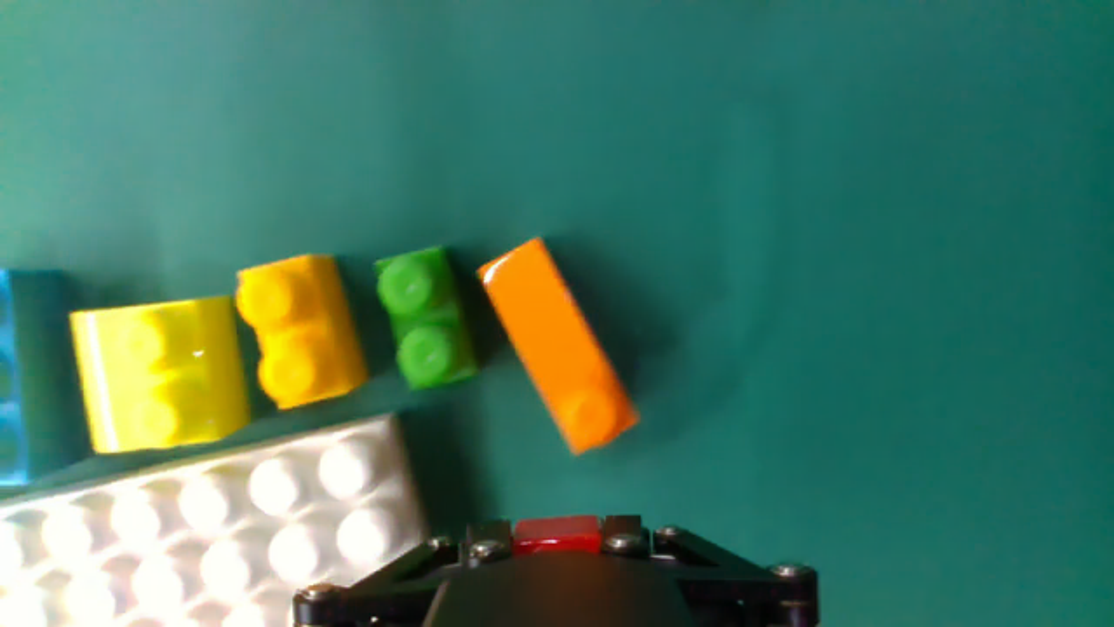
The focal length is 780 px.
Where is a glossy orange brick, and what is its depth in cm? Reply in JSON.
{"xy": [557, 342], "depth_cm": 35.0}
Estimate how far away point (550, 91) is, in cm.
37.5
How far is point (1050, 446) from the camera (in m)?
0.394
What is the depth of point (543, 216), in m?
0.380
